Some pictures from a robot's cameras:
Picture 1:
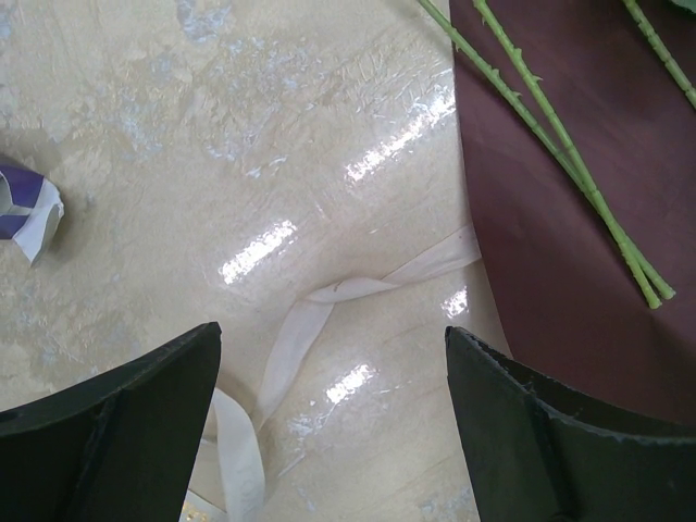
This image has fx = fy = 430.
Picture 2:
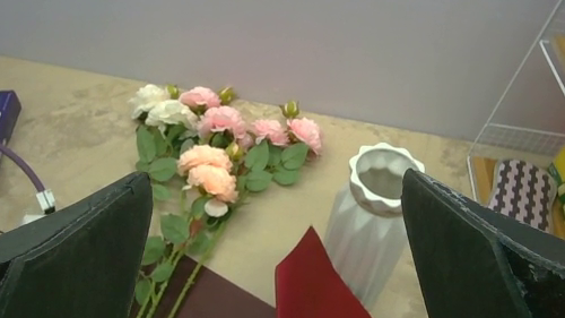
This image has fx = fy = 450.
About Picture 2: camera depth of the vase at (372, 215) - 394 mm.
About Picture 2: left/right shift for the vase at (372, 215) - 83 mm right.
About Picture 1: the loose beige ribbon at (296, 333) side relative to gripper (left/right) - Left.
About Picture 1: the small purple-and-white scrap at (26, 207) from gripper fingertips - 229 mm.
